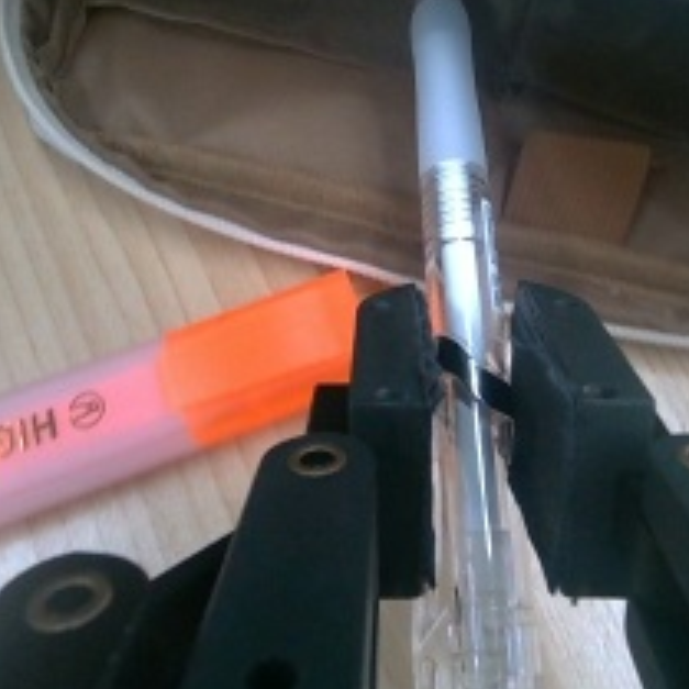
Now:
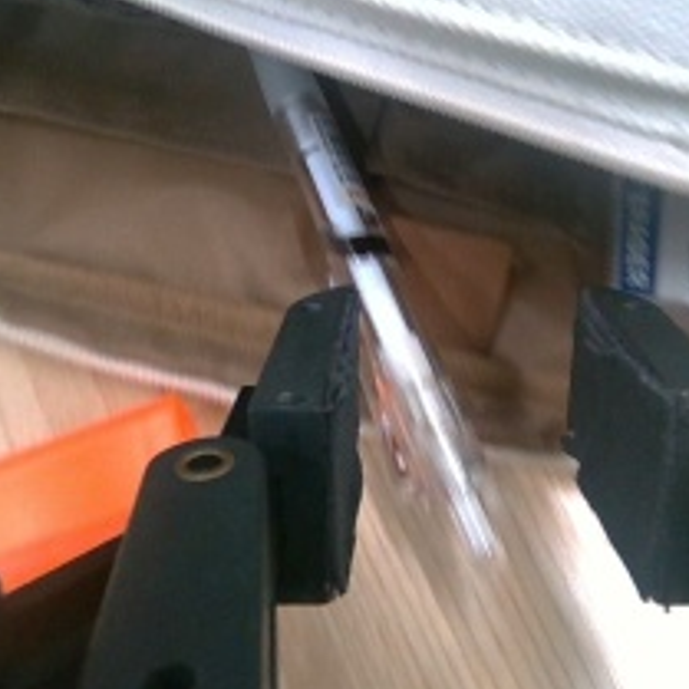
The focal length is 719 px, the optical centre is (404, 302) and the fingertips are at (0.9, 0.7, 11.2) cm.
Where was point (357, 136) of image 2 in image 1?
[497, 49]
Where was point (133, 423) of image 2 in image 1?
[292, 300]
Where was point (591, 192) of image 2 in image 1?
out of view
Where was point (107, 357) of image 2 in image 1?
[272, 239]
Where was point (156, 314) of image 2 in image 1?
[316, 204]
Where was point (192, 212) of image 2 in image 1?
[347, 114]
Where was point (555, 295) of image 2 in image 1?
[685, 198]
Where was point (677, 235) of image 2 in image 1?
out of view
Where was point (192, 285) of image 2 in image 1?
[351, 179]
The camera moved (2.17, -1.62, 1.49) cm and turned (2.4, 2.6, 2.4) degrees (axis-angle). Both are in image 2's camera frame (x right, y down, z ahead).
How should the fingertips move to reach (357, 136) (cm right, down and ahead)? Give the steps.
In image 1: (497, 49)
Lens distortion: small
Without the rotation = (497, 49) rotated by (-2.4, -2.6, -2.4) degrees = (453, 81)
Shift in x = 453 - 357 = 96 px
Pixels from centre = 453 - 404 = 49 px
Depth = (focal length * move right - pixels from centre * move ahead) / shift = (719 * 2.17 - 49 * 1.49) / 96 = (1560.23 - 73.01) / 96 = 1487.22 / 96 = 15.5 cm
Right of the camera = (x - centre x) * depth / focal length = (357 - 404) * 15.5 / 719 = -1.0 cm
Down from the camera = (y - centre y) * depth / focal length = (136 - 302) * 15.5 / 719 = -3.6 cm
Offset = (right, down, depth) - fingertips = (-1.0, -3.6, 15.5) - (0.9, 0.7, 11.2) = (-1.9, -4.3, 4.3) cm
Between the fingers? no
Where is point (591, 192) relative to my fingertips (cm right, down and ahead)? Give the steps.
In image 1: out of view, so can't triangulate
Estimated depth ≈ 14.3 cm
Right of the camera = (x - centre x) * depth / focal length = (591 - 404) * 14.3 / 719 = 3.7 cm
Down from the camera = (y - centre y) * depth / focal length = (192 - 302) * 14.3 / 719 = -2.2 cm
Offset = (right, down, depth) - fingertips = (3.7, -2.2, 14.3) - (0.9, 0.7, 11.2) = (2.8, -2.9, 3.1) cm
Between the fingers? no
